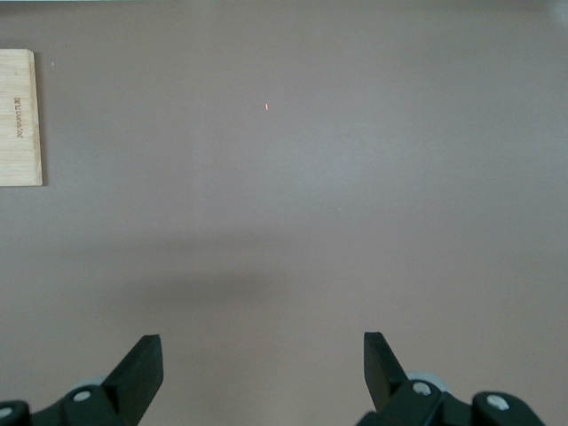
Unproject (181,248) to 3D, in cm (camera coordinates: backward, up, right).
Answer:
(-63.3, -6.4, -19.3)

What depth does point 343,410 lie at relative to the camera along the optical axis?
65.4cm

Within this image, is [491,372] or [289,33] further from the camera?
[491,372]

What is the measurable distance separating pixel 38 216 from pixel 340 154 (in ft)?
1.86

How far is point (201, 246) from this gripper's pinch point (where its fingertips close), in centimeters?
49.2

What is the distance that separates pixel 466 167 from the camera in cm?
63.5

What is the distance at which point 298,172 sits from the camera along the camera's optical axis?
63.1 cm

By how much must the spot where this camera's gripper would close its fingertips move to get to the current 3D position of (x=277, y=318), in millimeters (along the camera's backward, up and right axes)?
(-479, -134, -6)

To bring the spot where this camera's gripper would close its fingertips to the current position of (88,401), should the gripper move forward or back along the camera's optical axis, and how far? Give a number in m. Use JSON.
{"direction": "back", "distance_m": 0.058}

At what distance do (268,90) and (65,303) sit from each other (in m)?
0.55

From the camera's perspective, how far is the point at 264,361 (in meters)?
0.65

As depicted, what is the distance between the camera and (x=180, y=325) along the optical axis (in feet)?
2.10

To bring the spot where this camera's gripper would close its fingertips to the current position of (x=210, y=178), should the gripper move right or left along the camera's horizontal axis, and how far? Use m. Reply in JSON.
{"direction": "left", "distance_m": 0.127}

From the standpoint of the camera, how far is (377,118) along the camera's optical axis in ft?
2.06

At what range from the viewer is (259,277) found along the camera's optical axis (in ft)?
2.09

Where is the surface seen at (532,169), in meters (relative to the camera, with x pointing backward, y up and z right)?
(-0.637, 0.083, 0.462)

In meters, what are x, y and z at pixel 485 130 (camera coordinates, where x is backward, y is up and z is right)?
(-0.632, 0.155, 0.369)

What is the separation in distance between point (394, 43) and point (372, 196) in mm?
280

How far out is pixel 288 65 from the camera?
2.032 feet

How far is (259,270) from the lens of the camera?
25.11 inches

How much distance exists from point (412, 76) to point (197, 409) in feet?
2.43

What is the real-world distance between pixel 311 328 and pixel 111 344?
1.240 feet

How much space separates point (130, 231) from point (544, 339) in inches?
32.00

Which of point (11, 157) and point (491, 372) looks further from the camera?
point (491, 372)
